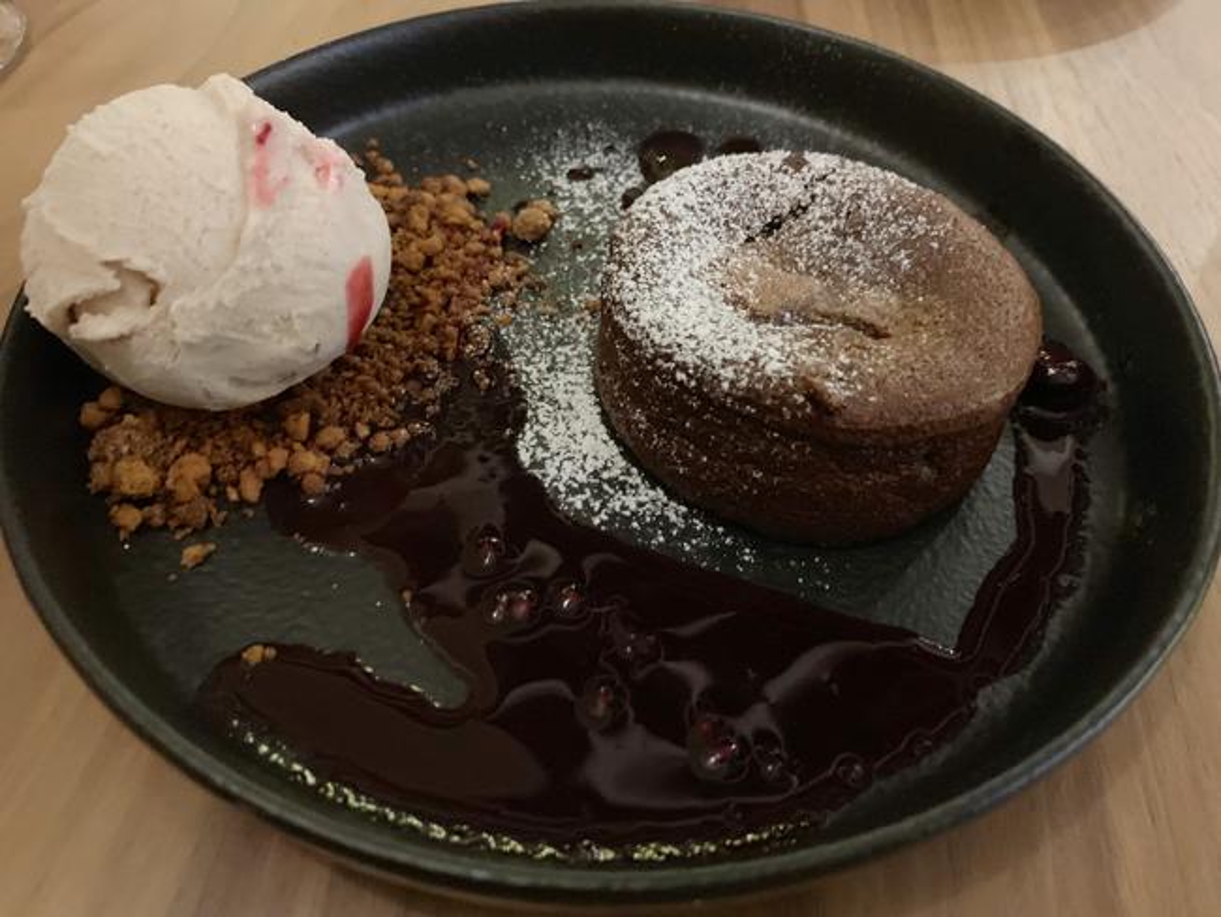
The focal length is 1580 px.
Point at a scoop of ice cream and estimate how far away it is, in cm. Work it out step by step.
Position in the image: (201, 247)
Opposite edges: (25, 209), (386, 280)
Size in pixels = sqrt((386 - 25)^2 + (280 - 209)^2) = 368 px
Physical size: about 6.0 cm
Depth = focal length * physical size / size in pixels = 1580 * 6.0 / 368 = 25.8 cm
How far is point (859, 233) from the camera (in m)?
0.270
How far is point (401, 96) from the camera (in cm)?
32.7
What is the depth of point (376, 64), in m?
0.322
